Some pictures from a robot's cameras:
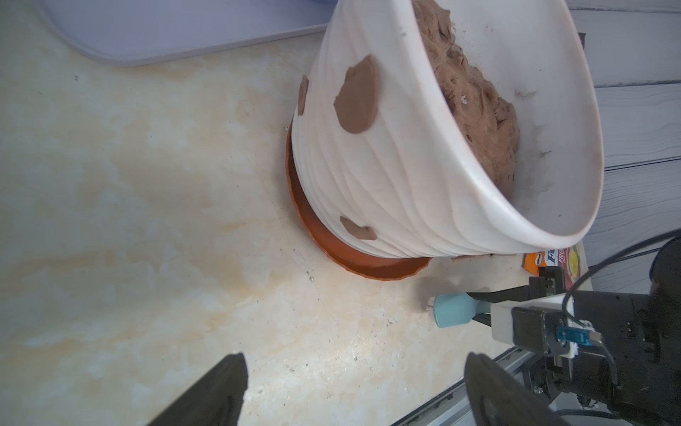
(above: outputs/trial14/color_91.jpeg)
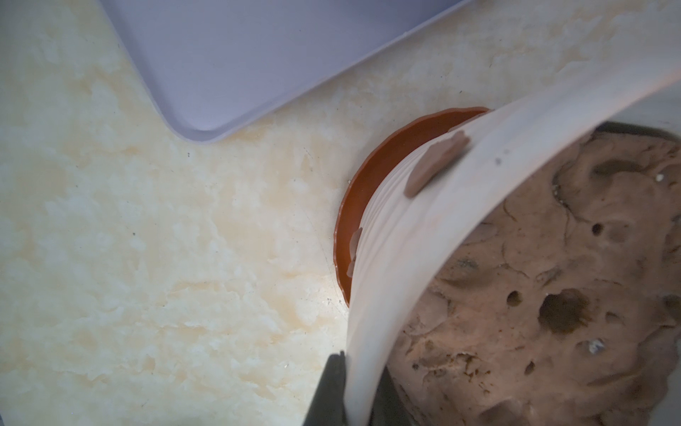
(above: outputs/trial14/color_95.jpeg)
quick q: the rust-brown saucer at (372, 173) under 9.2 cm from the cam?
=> Nope
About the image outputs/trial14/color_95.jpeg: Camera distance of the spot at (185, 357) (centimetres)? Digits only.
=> 25.9
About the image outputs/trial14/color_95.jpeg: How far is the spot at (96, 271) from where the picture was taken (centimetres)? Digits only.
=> 23.7
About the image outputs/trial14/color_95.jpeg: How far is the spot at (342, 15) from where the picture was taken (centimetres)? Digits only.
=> 18.0
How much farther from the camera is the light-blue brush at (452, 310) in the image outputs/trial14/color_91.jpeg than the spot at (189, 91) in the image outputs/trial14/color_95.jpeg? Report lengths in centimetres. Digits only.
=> 9.3
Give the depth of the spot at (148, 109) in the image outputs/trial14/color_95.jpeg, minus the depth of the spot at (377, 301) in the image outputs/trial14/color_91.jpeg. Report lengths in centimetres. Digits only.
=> -6.7
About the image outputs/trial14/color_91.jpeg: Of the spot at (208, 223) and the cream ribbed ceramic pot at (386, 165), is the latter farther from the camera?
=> Nope
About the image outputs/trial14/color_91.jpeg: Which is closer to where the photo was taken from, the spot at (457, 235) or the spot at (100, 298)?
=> spot at (457, 235)
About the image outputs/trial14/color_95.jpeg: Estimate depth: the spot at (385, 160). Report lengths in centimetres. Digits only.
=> 19.3
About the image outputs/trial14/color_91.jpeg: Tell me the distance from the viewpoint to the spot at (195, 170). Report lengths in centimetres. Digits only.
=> 19.5
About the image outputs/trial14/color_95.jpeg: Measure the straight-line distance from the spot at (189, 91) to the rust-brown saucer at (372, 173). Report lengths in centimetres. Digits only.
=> 16.2
